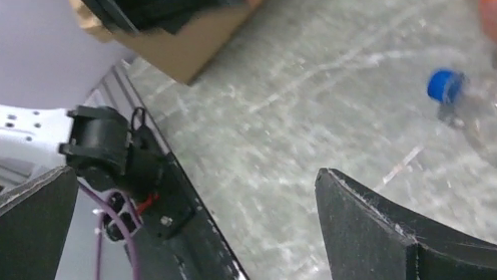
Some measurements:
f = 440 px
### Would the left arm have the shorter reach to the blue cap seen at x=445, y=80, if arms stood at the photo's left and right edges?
no

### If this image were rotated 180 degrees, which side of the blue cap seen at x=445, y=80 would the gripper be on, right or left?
right

